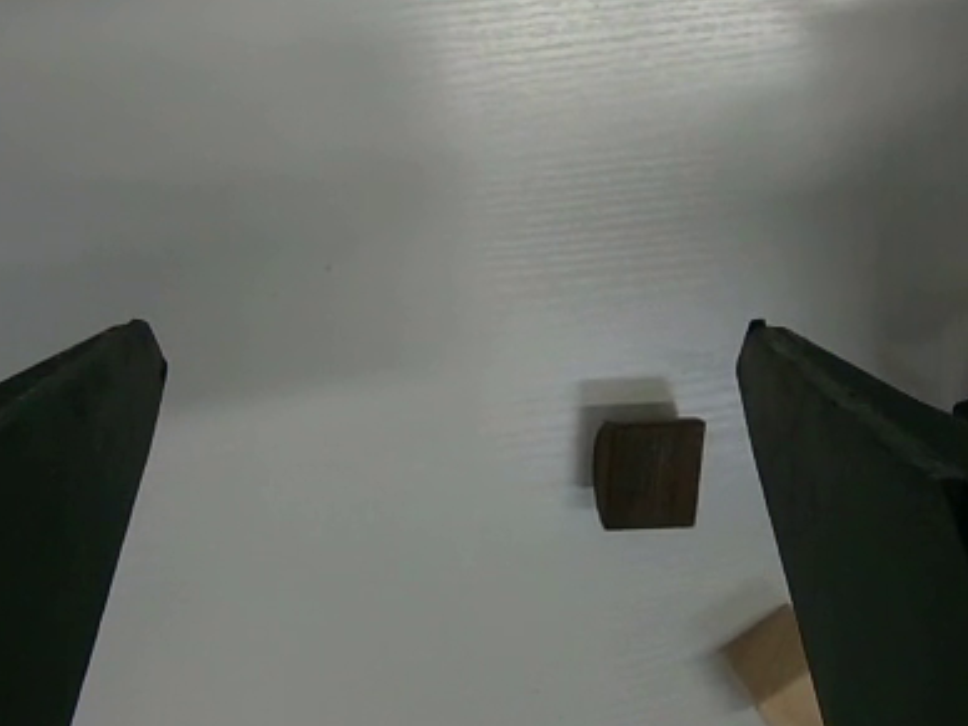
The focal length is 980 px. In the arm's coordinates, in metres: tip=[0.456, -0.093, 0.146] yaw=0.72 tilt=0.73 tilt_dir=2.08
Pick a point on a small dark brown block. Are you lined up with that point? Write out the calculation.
Small dark brown block: at (647, 460)
Where the gripper would land if it went straight down: (378, 213)
Error right in the picture ≈ 0.077 m
Error up in the picture ≈ -0.077 m
Picture right, in the arm's axes = (cos(yaw), sin(yaw)) = (cos(0.72), sin(0.72)) = (0.752, 0.659)
Picture up, in the arm's axes = (-sin(yaw), cos(yaw)) = (-0.659, 0.752)
Move = error right * picture right + error up * picture up = 0.077 * (0.752, 0.659) + (-0.077) * (-0.659, 0.752) = (0.109, -0.007) m
Target = tip + move = (0.456, -0.093) + (0.109, -0.007) = (0.565, -0.100) m
Distance to move = sqrt(0.109^2 + (-0.007)^2) = 0.109 m
Lined up (within 0.02 m)? 0.109 >= 0.02, so no
